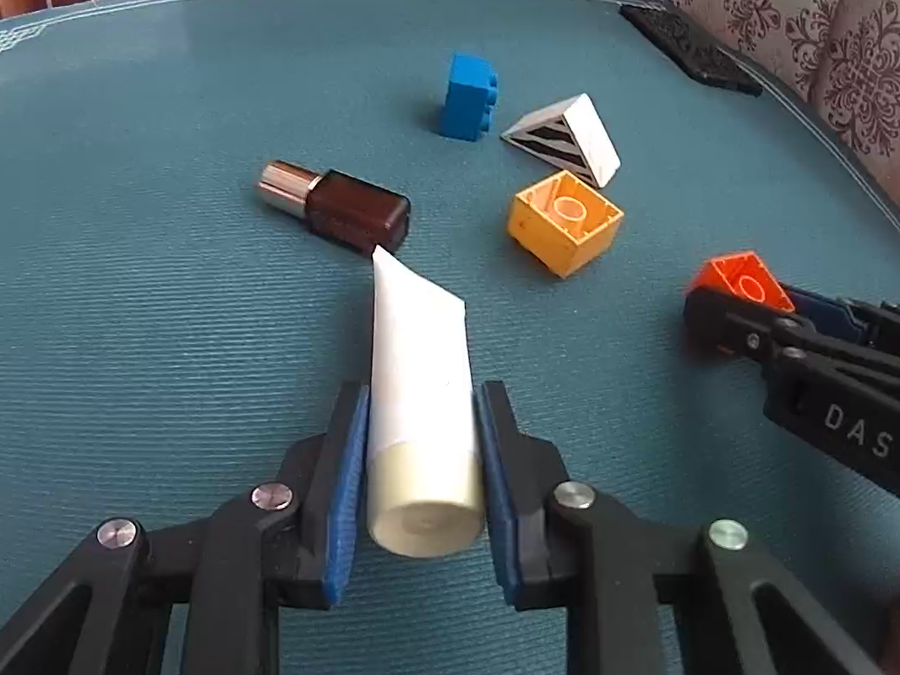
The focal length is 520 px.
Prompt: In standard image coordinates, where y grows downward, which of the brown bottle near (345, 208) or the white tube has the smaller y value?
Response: The brown bottle

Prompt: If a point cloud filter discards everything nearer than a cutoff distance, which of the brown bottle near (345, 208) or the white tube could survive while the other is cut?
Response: The brown bottle

